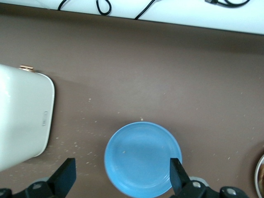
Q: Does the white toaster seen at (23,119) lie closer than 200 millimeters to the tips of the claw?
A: Nope.
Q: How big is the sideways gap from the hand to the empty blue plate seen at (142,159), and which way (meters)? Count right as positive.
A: +0.03
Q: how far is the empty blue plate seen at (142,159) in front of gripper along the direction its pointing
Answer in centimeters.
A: 26
